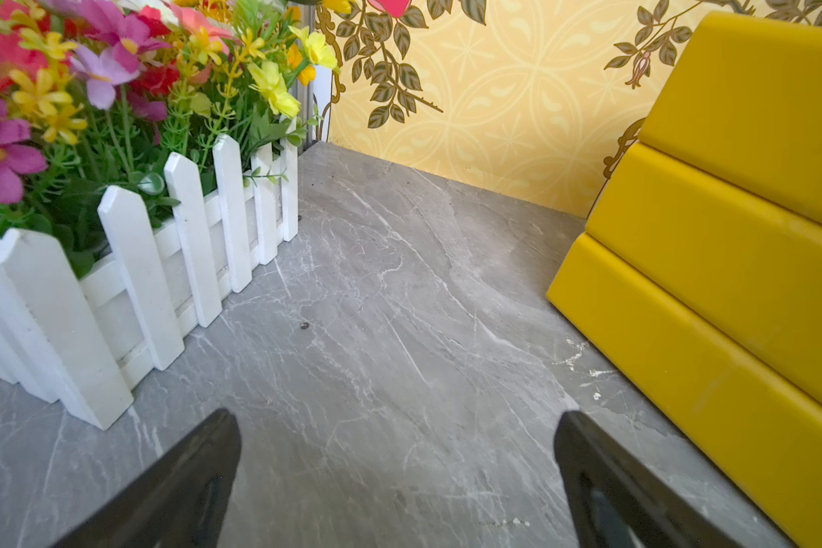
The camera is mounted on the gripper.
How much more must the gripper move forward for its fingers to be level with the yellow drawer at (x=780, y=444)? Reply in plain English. Projected onto the approach axis, the distance from the fingertips to the yellow drawer at (x=780, y=444) comes to 5.7 cm.
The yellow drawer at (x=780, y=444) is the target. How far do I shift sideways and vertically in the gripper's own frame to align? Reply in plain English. To line the gripper up with the yellow drawer at (x=780, y=444) in its own frame, it should move 22.1 cm to the right and 9.5 cm down.
